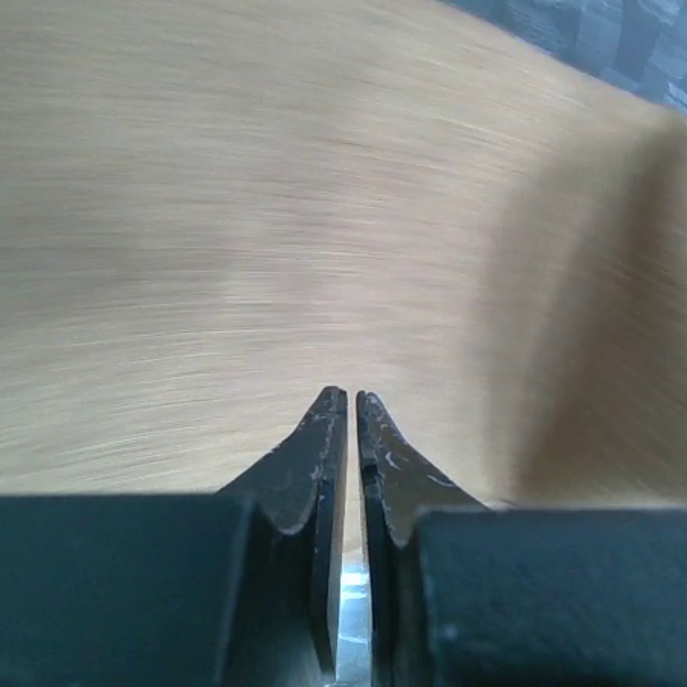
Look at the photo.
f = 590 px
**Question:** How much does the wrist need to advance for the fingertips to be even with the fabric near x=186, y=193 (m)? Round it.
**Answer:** 0.06 m

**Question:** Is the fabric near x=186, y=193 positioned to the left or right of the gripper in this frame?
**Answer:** Left

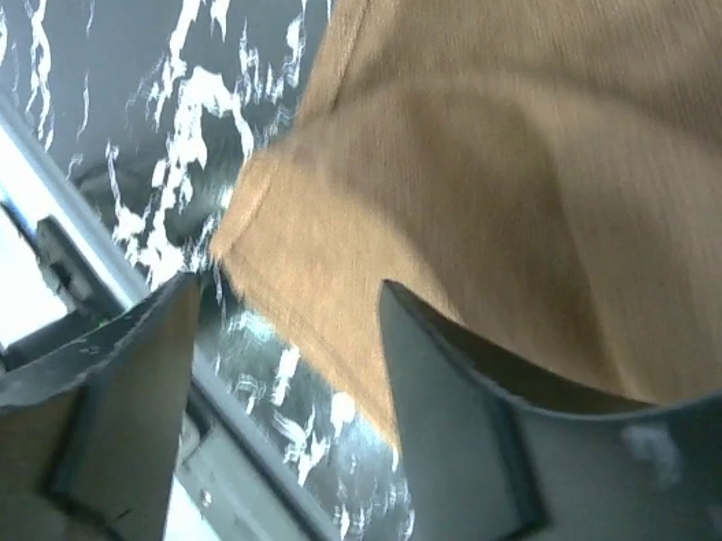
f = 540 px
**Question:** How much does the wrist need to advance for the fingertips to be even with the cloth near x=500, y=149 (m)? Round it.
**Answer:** 0.03 m

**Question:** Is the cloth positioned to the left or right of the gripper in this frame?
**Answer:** Right

